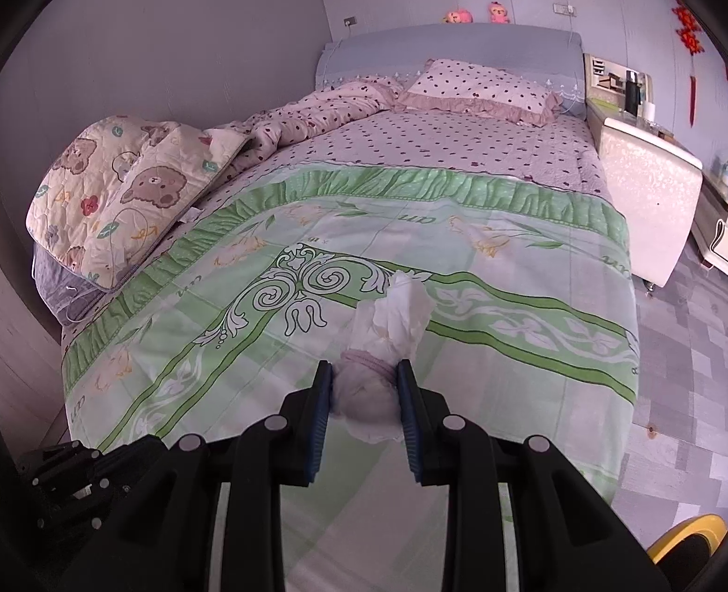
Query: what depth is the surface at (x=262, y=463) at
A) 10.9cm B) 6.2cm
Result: B)
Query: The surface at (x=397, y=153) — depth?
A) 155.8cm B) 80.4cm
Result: B)
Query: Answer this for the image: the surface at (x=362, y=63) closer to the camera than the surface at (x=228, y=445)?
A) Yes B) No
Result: B)
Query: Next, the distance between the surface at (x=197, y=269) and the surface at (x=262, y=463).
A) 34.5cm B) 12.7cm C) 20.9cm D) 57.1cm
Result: D)
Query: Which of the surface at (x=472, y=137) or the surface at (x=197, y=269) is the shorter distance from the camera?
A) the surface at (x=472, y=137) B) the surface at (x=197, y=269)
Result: B)
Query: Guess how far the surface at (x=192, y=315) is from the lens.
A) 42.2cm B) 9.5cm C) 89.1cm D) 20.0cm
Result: A)
